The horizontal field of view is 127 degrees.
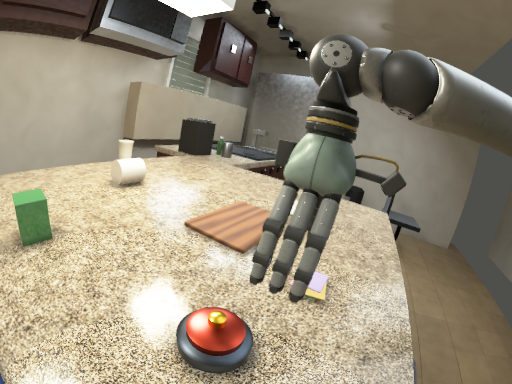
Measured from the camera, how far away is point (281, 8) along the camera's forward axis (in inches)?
92.13

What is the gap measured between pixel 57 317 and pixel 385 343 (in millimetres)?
599

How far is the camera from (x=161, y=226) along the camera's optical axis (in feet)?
2.118

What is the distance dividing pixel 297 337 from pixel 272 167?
2333 millimetres

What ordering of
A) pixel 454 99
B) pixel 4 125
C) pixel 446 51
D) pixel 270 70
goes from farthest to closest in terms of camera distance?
pixel 270 70 > pixel 446 51 > pixel 4 125 > pixel 454 99

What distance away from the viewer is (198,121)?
184.9cm

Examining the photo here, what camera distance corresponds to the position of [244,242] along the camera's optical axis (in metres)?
0.627

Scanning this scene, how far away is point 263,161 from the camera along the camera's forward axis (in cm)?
236.5

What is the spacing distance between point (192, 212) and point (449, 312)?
2.710 m

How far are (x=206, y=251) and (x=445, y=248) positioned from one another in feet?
15.969

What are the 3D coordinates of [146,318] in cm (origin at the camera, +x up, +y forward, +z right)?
(-21.5, 32.1, -18.6)

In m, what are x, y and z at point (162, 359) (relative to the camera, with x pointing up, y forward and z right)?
(-0.243, 0.255, -0.136)

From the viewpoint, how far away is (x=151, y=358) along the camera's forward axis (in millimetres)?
250

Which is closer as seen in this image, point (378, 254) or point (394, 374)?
point (394, 374)

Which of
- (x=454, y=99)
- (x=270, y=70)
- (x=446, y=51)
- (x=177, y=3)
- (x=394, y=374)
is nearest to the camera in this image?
(x=454, y=99)

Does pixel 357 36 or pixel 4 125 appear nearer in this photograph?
pixel 4 125

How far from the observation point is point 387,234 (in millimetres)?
942

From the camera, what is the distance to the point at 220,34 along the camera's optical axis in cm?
277.6

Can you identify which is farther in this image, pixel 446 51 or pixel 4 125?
pixel 446 51

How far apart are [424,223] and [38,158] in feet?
19.226

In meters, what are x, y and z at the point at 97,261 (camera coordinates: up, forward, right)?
(-0.155, 0.414, -0.353)

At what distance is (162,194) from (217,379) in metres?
0.775

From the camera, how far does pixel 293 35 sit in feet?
10.377
